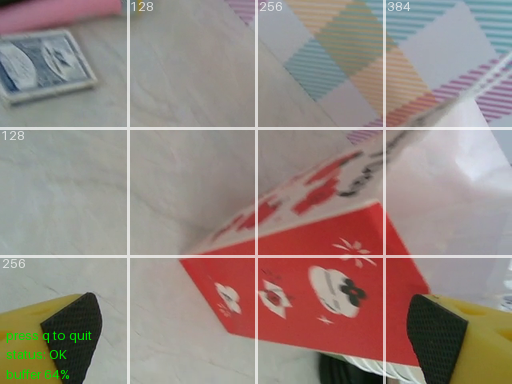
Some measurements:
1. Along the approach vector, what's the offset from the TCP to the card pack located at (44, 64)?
About 27.5 cm
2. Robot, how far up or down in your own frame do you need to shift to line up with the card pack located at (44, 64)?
Up by 5.1 cm
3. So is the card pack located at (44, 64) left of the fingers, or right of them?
Left
